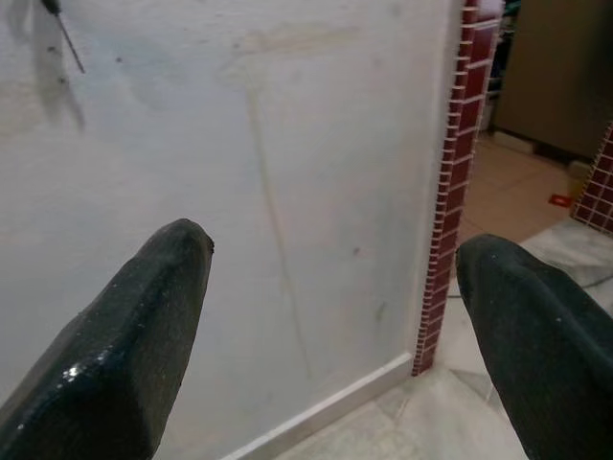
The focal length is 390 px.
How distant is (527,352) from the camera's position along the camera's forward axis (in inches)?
2.83

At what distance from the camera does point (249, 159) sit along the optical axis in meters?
0.488

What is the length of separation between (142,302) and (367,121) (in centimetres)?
51.8

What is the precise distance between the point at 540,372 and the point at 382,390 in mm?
933

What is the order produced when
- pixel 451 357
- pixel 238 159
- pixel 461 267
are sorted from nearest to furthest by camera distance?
pixel 461 267 → pixel 238 159 → pixel 451 357

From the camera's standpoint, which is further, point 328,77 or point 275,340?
point 275,340

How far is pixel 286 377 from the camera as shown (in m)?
0.741

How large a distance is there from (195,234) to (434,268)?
72.5 centimetres

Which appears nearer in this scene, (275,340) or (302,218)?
(302,218)

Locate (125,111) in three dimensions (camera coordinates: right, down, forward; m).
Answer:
(-0.179, -0.114, 0.396)

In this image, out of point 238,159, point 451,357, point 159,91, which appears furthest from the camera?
point 451,357

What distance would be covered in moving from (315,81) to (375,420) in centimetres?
75.6

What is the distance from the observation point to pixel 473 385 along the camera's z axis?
921 mm

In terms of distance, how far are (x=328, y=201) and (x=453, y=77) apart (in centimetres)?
25.0

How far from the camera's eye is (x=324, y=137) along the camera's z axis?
52.4 cm

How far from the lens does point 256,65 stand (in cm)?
43.9

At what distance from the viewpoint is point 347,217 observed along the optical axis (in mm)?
613

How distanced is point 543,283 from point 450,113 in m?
0.562

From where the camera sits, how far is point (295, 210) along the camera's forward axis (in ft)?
1.835

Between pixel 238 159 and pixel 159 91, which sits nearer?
pixel 159 91

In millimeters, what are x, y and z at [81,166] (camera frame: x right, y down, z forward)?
(-226, -60, 400)

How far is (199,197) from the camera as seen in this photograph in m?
0.479

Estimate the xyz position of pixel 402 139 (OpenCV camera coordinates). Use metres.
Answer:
(0.151, -0.129, 0.590)
